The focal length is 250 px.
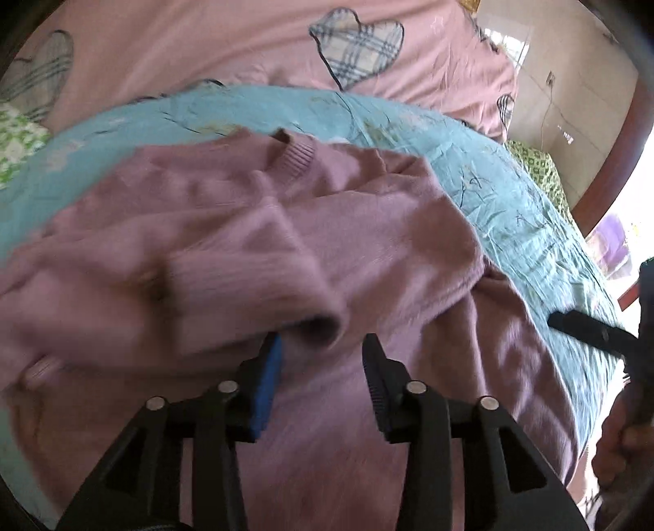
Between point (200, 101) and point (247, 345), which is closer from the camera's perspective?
point (247, 345)

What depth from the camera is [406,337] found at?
149mm

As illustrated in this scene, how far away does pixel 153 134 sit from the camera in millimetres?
210

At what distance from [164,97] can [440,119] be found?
494 mm

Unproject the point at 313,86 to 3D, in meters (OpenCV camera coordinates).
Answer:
(-0.015, -0.316, 0.339)

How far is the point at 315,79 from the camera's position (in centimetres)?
33.7

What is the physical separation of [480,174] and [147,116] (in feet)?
1.605

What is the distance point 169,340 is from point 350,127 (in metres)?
0.324

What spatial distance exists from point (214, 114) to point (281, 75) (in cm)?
15.4

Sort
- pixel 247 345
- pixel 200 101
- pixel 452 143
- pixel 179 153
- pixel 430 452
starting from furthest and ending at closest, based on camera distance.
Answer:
pixel 452 143 > pixel 200 101 > pixel 179 153 > pixel 247 345 > pixel 430 452

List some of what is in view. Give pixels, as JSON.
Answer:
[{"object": "ribbed collar", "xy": [294, 153]}, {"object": "pink sweater", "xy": [286, 253]}, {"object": "ribbed sleeve cuff", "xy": [323, 323]}]

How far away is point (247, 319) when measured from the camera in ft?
0.357

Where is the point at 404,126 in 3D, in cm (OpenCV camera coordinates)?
(13.5, -24.5, 35.0)

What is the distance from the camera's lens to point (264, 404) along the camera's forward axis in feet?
0.235

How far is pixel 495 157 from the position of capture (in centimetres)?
38.1

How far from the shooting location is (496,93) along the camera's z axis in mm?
454

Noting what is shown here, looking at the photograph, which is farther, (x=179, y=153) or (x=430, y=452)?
(x=179, y=153)

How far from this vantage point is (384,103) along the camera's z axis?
36.7 centimetres
